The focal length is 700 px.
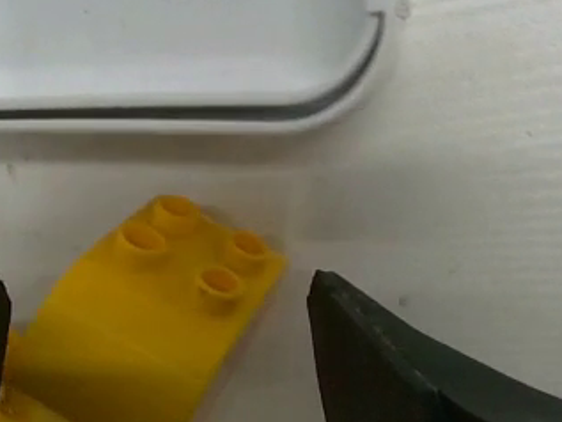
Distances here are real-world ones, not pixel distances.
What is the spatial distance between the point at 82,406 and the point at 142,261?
2.9cm

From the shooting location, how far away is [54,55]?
0.539 feet

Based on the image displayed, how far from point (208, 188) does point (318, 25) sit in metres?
0.046

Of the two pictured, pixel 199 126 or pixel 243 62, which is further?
pixel 243 62

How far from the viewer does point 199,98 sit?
15.9 centimetres

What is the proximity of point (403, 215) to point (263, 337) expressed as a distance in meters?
0.045

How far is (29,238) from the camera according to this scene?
7.08 inches

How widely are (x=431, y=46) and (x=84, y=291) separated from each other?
0.289 ft

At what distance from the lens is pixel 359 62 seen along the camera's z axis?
0.116 metres

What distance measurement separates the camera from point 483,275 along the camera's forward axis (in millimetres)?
160

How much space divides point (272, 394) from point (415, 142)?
0.228 ft

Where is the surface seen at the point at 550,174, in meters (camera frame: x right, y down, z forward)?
(0.055, -0.008, 0.153)

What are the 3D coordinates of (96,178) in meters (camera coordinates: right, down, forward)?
(-0.047, -0.008, 0.173)

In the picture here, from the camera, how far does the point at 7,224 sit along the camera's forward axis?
180 mm

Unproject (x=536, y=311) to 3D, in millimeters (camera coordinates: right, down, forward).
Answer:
(54, 21, 159)

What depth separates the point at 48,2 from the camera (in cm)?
16.2

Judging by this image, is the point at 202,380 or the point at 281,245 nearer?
the point at 202,380

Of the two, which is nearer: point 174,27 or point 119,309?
point 119,309

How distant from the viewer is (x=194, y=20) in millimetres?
157

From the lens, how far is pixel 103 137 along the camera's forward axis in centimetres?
17.1
